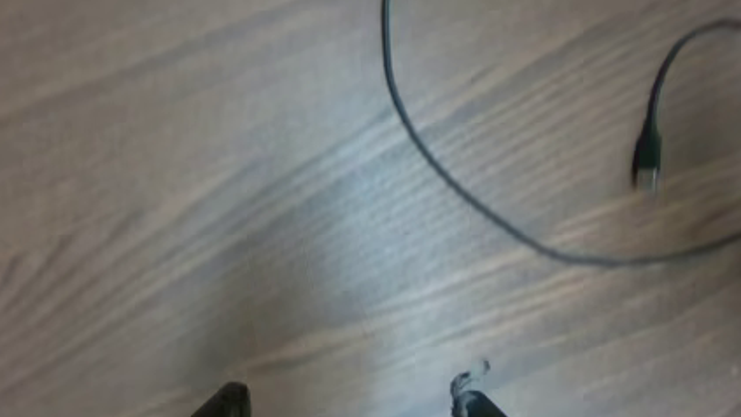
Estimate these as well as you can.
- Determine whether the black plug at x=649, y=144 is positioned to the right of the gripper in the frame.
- yes
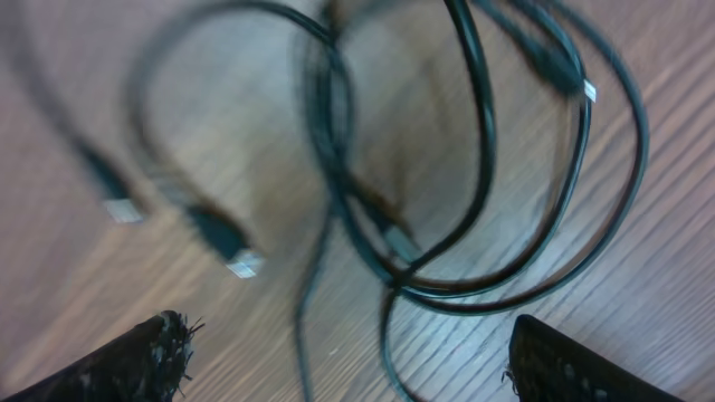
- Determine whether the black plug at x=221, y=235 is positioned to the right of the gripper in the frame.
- no
